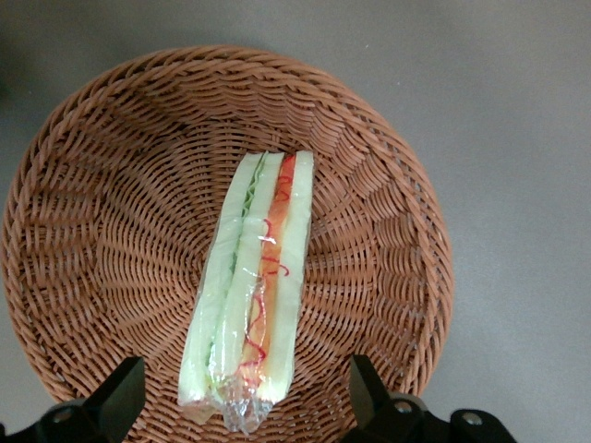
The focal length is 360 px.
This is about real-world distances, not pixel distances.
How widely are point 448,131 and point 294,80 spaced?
0.119m

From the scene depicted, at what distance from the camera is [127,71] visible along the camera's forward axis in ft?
0.676

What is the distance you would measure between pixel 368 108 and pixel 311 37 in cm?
8.7

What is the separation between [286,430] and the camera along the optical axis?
0.857 ft

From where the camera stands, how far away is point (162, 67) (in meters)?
0.204

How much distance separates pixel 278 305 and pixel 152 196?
147 mm

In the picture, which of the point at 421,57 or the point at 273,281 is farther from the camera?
the point at 421,57

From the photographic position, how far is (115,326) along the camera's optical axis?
0.284 m

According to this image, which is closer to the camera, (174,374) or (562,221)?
(562,221)

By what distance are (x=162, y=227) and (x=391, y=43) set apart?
8.17 inches

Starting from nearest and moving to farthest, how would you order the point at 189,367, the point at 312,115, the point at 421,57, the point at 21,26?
the point at 189,367 → the point at 312,115 → the point at 421,57 → the point at 21,26

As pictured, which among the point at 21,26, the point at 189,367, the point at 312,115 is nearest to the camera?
the point at 189,367

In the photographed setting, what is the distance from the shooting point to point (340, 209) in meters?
0.247

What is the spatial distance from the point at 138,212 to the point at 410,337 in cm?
20.8

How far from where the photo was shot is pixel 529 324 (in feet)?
0.871

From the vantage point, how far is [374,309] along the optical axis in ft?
0.851

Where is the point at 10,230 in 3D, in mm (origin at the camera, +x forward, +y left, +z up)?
(232, 188, -3)

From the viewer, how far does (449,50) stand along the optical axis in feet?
0.788

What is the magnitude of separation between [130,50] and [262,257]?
19.6 centimetres

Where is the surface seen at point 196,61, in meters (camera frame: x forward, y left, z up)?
(0.201, 0.058, 0.093)

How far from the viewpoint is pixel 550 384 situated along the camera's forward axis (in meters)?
0.271

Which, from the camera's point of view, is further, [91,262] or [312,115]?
[91,262]

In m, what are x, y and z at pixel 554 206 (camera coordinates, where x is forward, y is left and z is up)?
(0.250, -0.180, 0.014)
